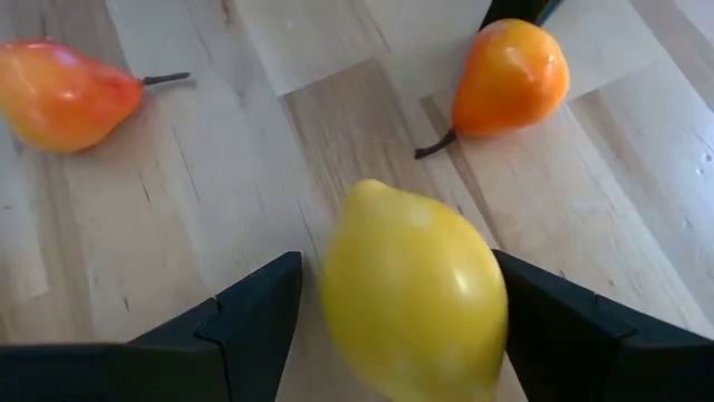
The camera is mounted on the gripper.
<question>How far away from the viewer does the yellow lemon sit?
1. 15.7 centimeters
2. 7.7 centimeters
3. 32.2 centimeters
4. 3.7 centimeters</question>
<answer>2</answer>
